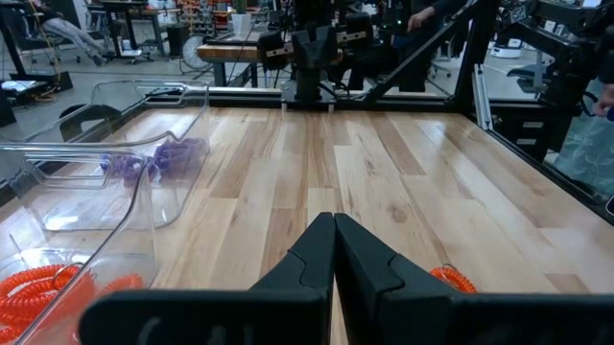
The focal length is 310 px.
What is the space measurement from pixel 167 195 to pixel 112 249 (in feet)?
0.396

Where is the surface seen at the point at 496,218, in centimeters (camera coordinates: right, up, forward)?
(21.8, -4.9, 36.0)

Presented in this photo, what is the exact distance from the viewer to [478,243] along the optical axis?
321 mm

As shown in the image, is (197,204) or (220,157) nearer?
(197,204)

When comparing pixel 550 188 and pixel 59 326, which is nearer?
pixel 59 326

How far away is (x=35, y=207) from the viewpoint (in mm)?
288

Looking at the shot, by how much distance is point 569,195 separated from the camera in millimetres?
407

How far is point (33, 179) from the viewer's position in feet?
0.893

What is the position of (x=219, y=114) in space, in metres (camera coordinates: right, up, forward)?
(-0.195, 0.133, 0.670)

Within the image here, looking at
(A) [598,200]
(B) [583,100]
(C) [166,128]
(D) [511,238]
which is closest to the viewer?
(D) [511,238]

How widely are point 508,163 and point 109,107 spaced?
0.697 metres

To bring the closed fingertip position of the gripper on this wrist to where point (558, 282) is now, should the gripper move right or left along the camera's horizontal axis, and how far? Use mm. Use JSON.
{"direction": "right", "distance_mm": 215}

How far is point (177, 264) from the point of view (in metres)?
0.285

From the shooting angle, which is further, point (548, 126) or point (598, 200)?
point (548, 126)

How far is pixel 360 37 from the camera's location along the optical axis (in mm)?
514

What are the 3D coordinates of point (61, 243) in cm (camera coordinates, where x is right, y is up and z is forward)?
(-23.4, -6.4, 29.0)

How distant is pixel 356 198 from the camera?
39.3cm

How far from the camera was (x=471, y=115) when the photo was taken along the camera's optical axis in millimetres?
690

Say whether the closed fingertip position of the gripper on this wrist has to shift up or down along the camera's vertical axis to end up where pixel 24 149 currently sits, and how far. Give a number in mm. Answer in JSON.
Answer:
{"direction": "up", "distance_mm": 41}

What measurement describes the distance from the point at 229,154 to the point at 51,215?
0.243 metres

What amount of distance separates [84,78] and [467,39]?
422.4cm

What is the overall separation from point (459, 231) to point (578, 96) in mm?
602

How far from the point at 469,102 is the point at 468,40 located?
128mm

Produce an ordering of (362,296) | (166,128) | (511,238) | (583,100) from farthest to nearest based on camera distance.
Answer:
(583,100), (166,128), (511,238), (362,296)

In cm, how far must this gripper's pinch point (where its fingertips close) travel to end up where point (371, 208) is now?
27.3

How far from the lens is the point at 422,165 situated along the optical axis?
1.572 ft

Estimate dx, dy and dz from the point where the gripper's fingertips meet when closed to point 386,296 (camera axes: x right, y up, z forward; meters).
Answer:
(0.004, -0.004, -0.051)
